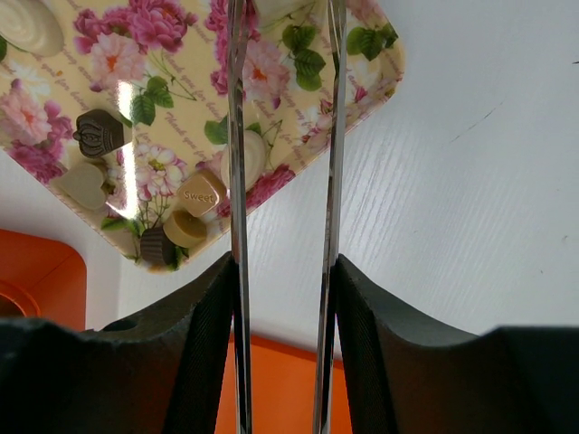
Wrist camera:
(1) Is the floral tray at (143, 61)'s pixel x-coordinate greater than half the image width?
Solution: no
(2) If the photo were flipped horizontally, which side would the floral tray at (143, 61) be on, right or left?
Solution: right
